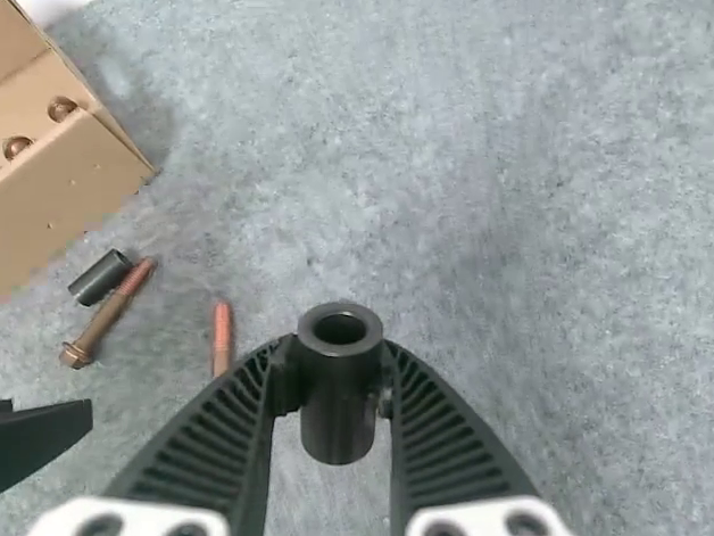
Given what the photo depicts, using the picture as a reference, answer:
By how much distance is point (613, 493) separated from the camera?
0.729 ft

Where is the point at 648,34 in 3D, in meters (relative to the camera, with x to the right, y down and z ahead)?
(0.181, -0.144, 0.314)

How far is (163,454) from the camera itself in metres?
0.088

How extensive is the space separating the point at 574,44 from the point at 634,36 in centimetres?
3.6

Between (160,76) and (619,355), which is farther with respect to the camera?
(160,76)

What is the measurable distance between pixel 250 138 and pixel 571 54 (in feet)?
0.694

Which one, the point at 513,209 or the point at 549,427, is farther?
the point at 513,209

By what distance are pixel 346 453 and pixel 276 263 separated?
18.6cm

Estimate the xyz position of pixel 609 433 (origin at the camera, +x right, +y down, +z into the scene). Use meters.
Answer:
(0.115, 0.075, 0.232)

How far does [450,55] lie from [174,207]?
0.206 metres

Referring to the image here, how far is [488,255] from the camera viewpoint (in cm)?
27.7

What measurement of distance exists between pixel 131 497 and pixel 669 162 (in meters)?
0.301

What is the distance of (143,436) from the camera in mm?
277

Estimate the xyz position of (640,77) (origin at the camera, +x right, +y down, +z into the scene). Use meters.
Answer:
(0.169, -0.113, 0.302)

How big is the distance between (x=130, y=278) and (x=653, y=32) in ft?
1.157

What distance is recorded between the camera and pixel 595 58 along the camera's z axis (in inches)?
12.38

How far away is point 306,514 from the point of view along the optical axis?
0.245 meters

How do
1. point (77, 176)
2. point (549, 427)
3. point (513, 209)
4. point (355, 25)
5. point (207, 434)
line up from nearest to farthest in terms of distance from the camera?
point (207, 434) → point (549, 427) → point (513, 209) → point (77, 176) → point (355, 25)

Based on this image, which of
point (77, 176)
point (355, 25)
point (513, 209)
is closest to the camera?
point (513, 209)

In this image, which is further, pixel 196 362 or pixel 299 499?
pixel 196 362

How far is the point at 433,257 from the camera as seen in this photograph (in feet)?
0.929

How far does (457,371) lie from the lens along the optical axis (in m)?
0.257

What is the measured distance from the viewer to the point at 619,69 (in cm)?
30.8
